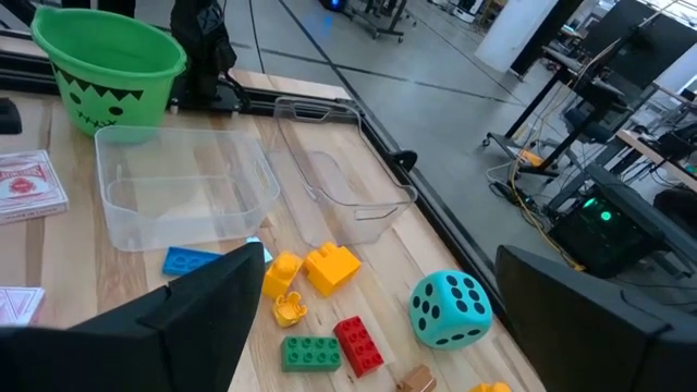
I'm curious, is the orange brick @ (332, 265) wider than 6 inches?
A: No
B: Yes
A
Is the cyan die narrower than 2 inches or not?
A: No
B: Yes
A
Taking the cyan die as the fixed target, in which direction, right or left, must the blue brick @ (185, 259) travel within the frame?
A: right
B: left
A
